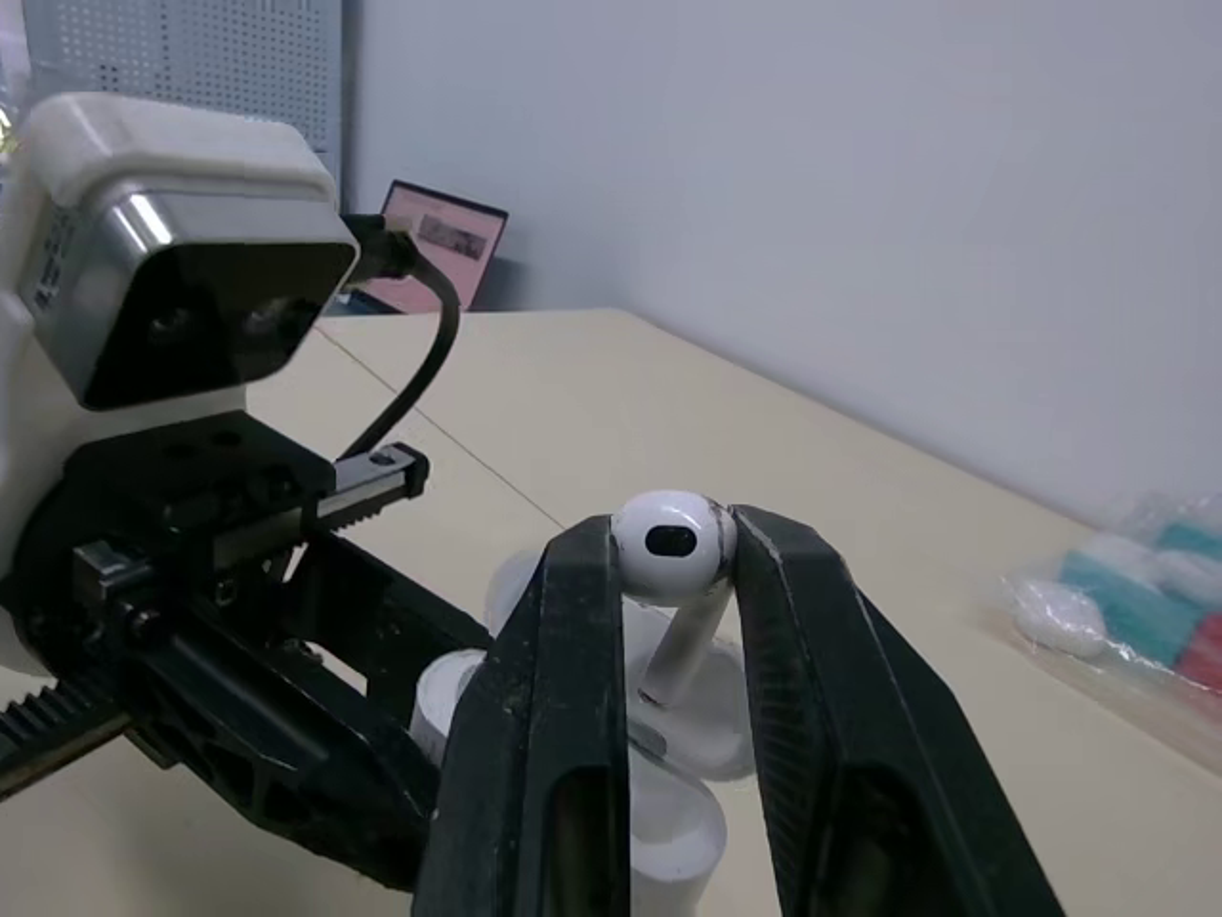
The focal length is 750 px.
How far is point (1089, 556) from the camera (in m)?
0.454
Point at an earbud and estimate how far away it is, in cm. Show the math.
Location: (676, 539)
Endpoints: (667, 491), (698, 668)
Size in pixels = √((698 - 667)² + (668 - 491)²) = 180 px
Real size ≈ 2.4 cm
Distance from the camera = focal length × real size / size in pixels = 750 × 2.4 / 180 = 10.0 cm
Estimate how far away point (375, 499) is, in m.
0.169
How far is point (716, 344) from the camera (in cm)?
80.3
